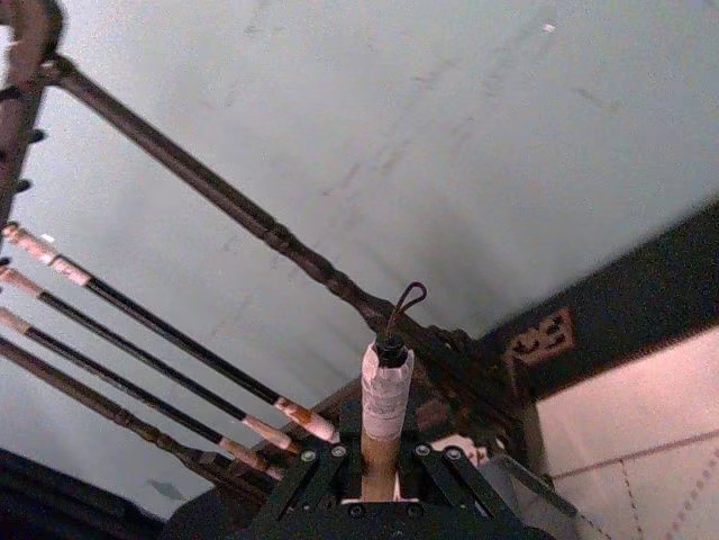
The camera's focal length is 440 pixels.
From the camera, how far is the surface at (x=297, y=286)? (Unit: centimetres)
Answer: The camera sees the surface at (x=297, y=286) at a depth of 40.7 centimetres.
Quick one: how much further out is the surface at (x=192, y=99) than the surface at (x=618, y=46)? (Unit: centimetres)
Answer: Seen from the camera, the surface at (x=192, y=99) lies further off than the surface at (x=618, y=46) by about 6.8 centimetres.
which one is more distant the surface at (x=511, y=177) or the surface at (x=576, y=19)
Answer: As for the surface at (x=511, y=177) and the surface at (x=576, y=19), the farther away is the surface at (x=511, y=177).
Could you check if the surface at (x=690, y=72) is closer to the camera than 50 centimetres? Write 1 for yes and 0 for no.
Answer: 1
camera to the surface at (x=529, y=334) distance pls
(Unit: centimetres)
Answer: The camera is separated from the surface at (x=529, y=334) by 33.5 centimetres.
